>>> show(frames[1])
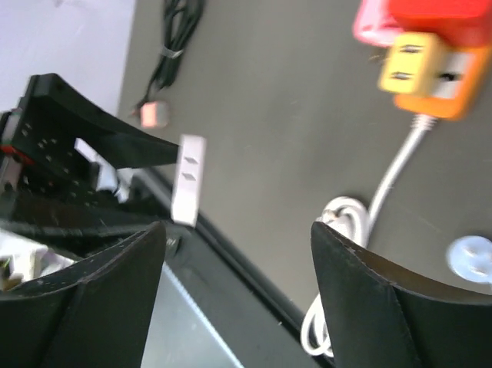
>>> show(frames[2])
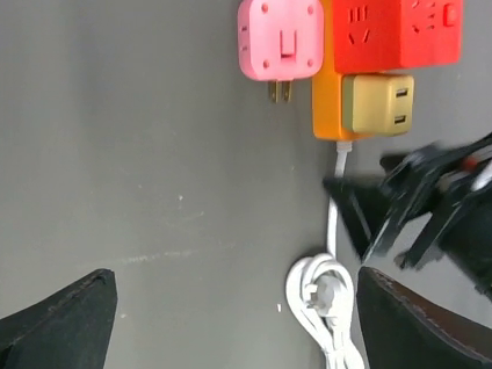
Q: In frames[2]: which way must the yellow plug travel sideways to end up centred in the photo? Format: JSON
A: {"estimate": "left"}
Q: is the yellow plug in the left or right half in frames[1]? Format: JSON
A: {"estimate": "right"}
